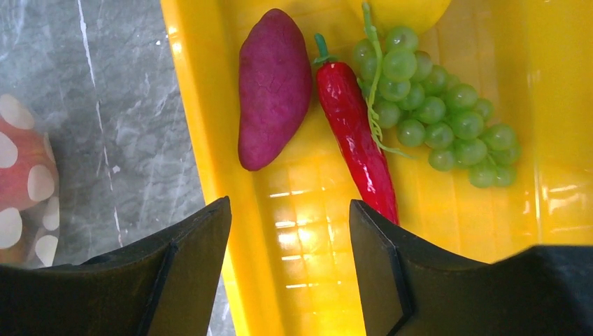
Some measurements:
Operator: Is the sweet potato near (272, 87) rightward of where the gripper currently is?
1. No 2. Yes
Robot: 1
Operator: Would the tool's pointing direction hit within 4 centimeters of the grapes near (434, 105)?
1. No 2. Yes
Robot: 1
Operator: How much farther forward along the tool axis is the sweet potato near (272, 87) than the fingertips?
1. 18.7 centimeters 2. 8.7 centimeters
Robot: 2
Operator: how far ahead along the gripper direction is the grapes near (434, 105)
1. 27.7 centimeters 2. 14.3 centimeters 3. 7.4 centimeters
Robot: 3
